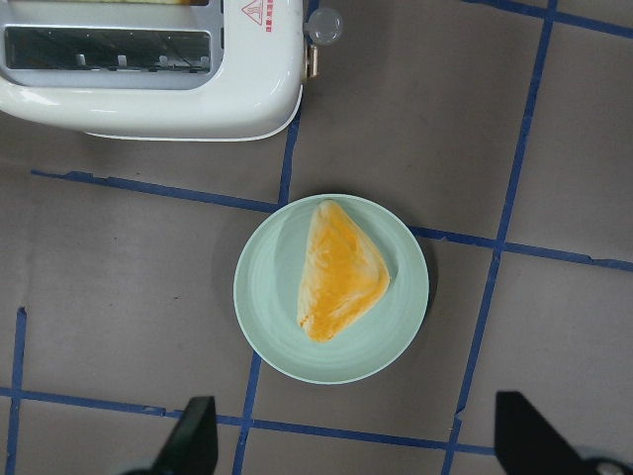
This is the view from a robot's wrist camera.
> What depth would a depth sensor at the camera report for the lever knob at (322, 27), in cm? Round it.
31 cm
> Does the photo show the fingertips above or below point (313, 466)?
above
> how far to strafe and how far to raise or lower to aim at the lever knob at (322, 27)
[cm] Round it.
left by 1 cm / up by 19 cm
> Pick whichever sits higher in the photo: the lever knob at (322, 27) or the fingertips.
the lever knob at (322, 27)
